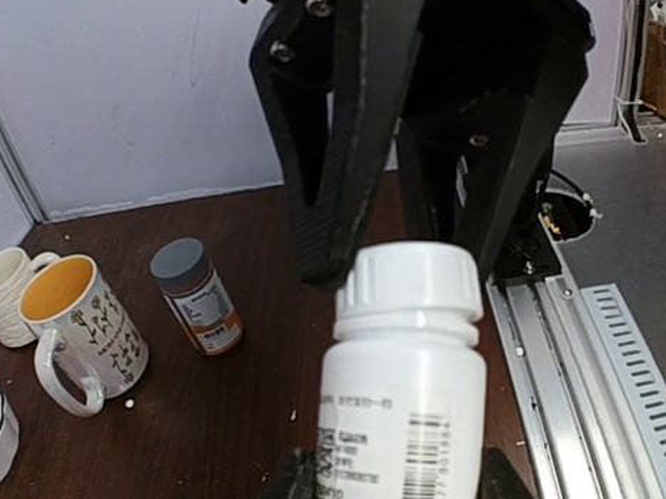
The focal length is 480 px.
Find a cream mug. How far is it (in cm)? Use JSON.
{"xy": [6, 293], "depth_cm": 42.6}
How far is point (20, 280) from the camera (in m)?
0.444
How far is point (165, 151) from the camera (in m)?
0.700
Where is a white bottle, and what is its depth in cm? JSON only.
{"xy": [398, 439], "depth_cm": 7.4}
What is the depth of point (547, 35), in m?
0.119
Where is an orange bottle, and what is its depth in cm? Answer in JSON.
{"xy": [198, 296], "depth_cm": 39.1}
